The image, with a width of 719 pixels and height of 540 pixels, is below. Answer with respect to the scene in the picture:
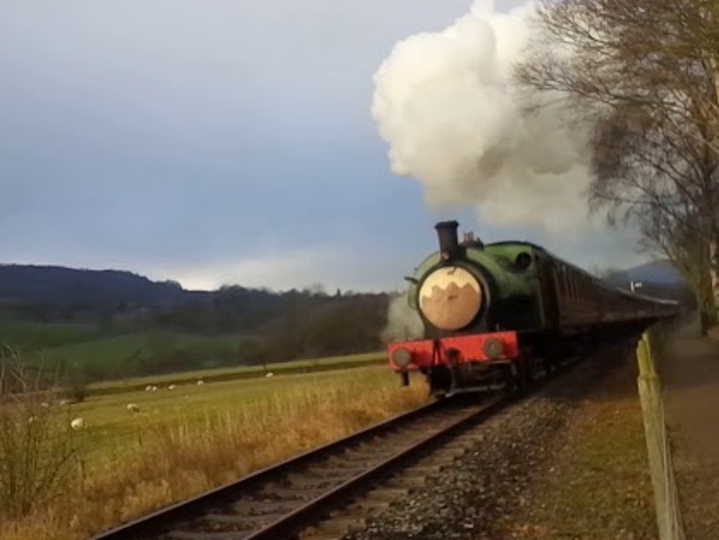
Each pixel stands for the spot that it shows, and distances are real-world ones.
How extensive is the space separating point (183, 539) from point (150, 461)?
3.75 metres

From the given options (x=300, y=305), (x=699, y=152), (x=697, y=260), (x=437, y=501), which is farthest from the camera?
(x=697, y=260)

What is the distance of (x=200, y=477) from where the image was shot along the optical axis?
10030 mm

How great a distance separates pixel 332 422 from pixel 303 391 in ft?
7.72

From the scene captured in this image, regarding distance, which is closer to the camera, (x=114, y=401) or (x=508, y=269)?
(x=114, y=401)

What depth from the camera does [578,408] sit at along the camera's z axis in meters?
13.3

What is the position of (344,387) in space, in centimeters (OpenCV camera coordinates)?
(-26, 217, 1659)

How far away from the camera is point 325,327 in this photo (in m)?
13.3

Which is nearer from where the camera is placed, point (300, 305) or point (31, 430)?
point (31, 430)

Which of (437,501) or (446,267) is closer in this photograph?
(437,501)

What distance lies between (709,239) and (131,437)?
19158 millimetres

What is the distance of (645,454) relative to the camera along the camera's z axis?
350 inches

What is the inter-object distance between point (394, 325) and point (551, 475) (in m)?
7.78

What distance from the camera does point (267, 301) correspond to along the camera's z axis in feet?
37.5

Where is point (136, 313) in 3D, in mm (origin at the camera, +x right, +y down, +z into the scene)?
(-2315, 457, 9483)

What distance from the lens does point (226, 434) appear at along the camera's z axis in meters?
12.1

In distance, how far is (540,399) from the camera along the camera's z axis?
14.3 meters

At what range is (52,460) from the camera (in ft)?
29.0

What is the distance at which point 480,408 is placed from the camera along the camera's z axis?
44.8ft

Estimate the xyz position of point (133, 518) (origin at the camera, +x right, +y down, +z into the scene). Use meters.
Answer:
(-2.06, 2.27, 8.32)

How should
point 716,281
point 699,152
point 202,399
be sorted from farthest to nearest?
point 716,281 → point 699,152 → point 202,399

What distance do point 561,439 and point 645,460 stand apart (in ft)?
6.37

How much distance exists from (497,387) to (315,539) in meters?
9.95
